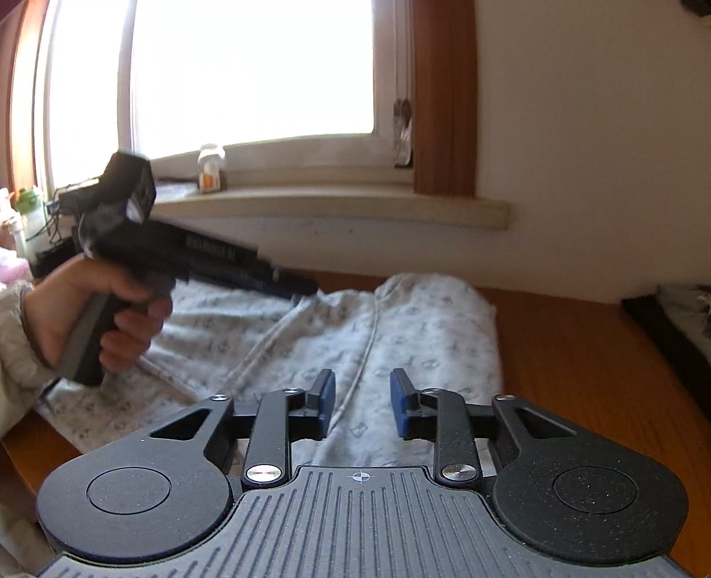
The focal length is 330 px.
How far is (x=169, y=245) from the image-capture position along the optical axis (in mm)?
166

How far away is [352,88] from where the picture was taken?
0.440m

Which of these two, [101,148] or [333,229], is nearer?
[333,229]

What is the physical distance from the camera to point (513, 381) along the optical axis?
25.0 cm

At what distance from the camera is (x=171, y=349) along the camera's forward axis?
262 millimetres

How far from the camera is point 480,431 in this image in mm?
84

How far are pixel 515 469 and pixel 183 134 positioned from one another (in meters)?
0.738

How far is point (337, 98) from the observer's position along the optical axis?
0.453m

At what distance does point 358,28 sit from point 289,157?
0.809ft

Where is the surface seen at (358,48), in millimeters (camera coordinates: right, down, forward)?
(-2, -391, 408)

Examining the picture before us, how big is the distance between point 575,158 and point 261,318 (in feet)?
1.244

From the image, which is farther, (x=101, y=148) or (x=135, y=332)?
(x=101, y=148)

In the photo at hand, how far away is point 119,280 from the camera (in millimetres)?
172

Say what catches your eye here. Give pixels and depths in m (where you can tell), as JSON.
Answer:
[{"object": "windowsill", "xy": [338, 207], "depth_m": 0.382}, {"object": "patterned garment", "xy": [400, 329]}, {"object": "wooden table", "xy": [578, 356], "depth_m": 0.271}]

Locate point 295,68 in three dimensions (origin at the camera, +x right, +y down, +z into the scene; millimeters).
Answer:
(-107, -385, 447)

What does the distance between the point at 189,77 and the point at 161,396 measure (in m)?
0.632

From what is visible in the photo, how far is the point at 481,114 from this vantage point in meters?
0.316

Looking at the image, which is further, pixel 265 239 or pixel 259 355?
pixel 265 239
